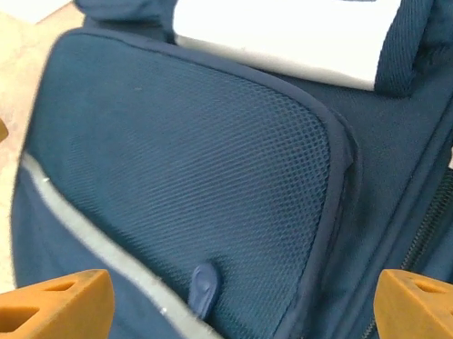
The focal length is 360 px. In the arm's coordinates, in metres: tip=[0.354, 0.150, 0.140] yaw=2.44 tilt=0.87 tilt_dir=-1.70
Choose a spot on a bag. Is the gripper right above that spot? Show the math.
Bag: pixel (245, 189)
Spot straight below the gripper: (304, 275)
Offset right in the image ≈ -0.021 m
Offset up in the image ≈ 0.032 m
Image right, in the arm's axes = (cos(yaw), sin(yaw)) = (cos(2.44), sin(2.44)) = (-0.764, 0.645)
Image up, in the arm's axes = (-sin(yaw), cos(yaw)) = (-0.645, -0.764)
Move = offset right * image right + offset up * image up = -0.021 * (-0.764, 0.645) + 0.032 * (-0.645, -0.764) = (-0.005, -0.038) m
New position = tip + move = (0.354, 0.150) + (-0.005, -0.038) = (0.349, 0.112) m
Distance to move = sqrt((-0.005)^2 + (-0.038)^2) = 0.038 m
Lined up (within 0.02 m)? 0.038 >= 0.02, so no
